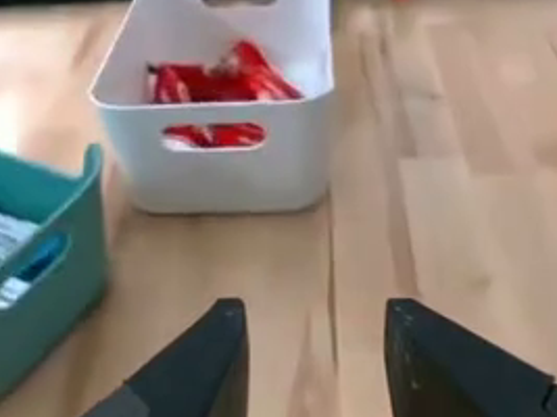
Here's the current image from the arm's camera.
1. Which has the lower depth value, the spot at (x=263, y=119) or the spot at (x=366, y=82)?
spot at (x=263, y=119)
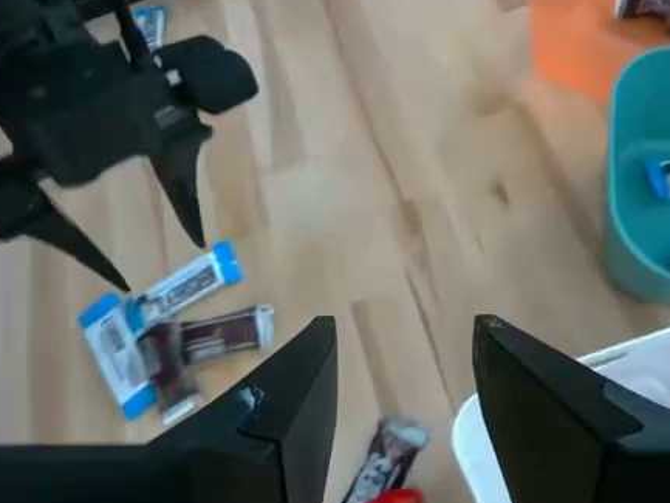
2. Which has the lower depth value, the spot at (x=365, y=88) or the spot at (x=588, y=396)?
spot at (x=588, y=396)
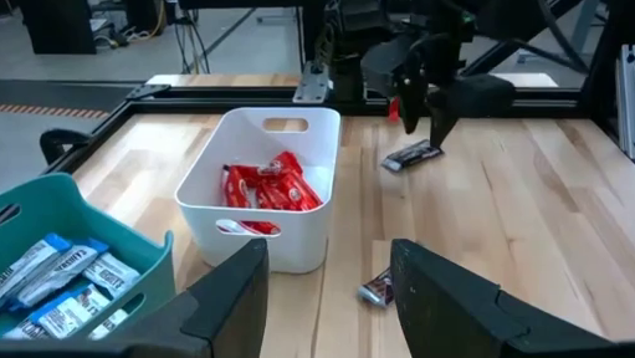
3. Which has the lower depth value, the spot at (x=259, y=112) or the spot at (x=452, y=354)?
spot at (x=452, y=354)
